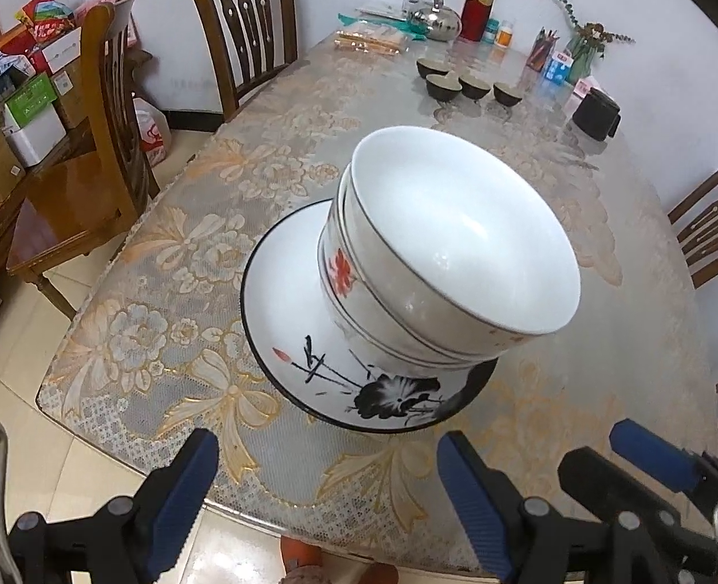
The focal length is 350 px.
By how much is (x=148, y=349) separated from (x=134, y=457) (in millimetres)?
84

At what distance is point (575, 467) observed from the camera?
9.8 cm

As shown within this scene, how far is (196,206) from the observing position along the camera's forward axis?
31.6 cm

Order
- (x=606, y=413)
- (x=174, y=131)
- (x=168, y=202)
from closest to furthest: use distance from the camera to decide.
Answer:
(x=606, y=413)
(x=168, y=202)
(x=174, y=131)

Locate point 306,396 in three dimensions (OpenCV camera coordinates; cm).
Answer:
(-3.0, 5.9, 19.3)

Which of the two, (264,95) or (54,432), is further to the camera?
(54,432)

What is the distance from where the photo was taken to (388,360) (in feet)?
0.57

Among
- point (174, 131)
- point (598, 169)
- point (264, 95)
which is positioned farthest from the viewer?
point (174, 131)

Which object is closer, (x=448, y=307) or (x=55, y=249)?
(x=448, y=307)

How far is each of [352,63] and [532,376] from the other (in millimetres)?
592

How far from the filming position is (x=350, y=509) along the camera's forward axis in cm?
19.9

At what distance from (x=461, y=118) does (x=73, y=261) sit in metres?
1.41

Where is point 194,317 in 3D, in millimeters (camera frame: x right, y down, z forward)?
(-129, 17, 254)

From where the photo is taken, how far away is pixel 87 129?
1043mm

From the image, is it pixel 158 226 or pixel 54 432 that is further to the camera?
pixel 54 432

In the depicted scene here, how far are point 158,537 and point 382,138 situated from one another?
0.601ft

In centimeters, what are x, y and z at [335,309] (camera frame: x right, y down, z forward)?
(-1.1, 0.9, 16.9)

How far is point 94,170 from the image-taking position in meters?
0.80

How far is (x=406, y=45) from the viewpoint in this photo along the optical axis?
0.68 m

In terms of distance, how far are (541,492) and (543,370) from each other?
0.11 m

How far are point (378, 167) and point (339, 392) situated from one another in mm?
135

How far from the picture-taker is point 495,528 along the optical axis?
67mm

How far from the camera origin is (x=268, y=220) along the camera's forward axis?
0.32 m
